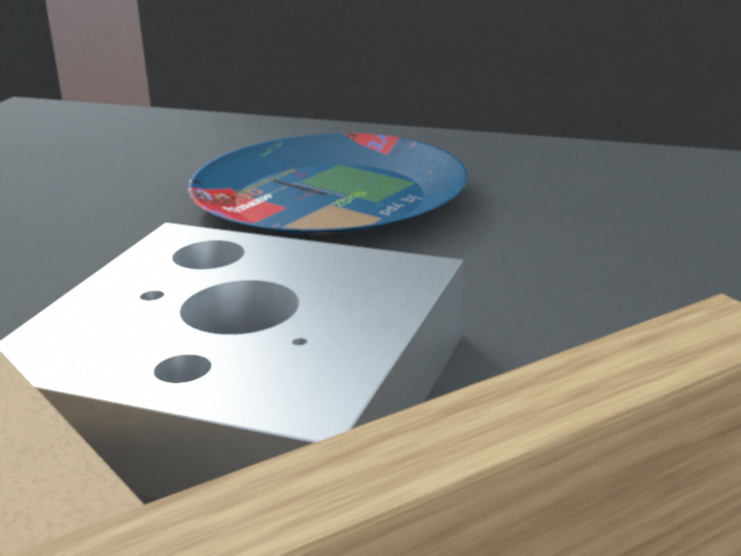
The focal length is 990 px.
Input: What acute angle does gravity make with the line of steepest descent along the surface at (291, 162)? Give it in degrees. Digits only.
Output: 65
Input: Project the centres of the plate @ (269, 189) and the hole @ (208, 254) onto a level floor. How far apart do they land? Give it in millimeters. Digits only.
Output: 141
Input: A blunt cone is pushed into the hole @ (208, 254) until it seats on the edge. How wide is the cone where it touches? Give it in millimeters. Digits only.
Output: 28
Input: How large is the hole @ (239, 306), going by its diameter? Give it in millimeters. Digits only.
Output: 41
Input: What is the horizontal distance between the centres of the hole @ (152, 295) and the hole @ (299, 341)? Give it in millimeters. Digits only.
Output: 65
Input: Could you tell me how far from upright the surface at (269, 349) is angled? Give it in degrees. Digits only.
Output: 90
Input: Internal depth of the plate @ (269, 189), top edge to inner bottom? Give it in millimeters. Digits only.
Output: 11
